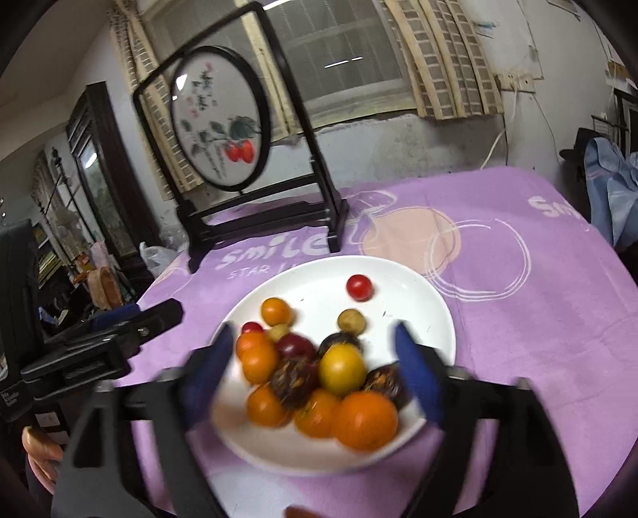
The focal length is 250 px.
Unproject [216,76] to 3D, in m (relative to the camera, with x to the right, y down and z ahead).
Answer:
(-0.160, -0.297, 0.288)

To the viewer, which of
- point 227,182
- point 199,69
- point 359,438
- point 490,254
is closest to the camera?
point 359,438

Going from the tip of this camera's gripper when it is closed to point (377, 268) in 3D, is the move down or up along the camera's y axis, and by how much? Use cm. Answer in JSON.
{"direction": "up", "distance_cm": 2.7}

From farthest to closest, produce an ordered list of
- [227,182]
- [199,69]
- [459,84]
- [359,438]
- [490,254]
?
1. [459,84]
2. [227,182]
3. [199,69]
4. [490,254]
5. [359,438]

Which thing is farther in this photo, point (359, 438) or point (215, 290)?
point (215, 290)

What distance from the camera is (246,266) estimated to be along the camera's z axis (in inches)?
16.62

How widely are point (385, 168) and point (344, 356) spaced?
0.945 metres

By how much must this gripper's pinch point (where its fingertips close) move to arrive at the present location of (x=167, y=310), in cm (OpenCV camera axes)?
(-9.7, -0.4, 0.6)

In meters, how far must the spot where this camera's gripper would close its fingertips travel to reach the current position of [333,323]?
0.146

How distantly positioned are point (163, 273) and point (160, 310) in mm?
491

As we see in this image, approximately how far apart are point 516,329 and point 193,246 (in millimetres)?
604

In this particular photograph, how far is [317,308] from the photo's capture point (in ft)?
0.971

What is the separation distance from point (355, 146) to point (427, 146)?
300 mm

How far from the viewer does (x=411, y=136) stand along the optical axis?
32.89 inches

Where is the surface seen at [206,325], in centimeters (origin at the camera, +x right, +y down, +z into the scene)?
(-16.7, 10.0, 33.8)

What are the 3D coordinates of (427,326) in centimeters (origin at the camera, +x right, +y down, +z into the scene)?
(10.6, 6.4, 21.1)

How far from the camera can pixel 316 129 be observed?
920mm

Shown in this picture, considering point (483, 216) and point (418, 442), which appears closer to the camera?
point (418, 442)

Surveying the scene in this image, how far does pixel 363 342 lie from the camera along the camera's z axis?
237 millimetres

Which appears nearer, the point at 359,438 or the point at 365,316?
the point at 359,438

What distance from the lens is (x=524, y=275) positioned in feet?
0.669

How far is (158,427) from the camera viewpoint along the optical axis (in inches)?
1.88

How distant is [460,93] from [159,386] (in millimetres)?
909

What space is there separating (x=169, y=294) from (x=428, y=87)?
2.924 ft

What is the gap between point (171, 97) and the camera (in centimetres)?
36.7

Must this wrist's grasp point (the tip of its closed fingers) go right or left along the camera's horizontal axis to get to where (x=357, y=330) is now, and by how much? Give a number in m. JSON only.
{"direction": "right", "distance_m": 0.040}

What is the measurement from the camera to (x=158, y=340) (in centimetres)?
33.9
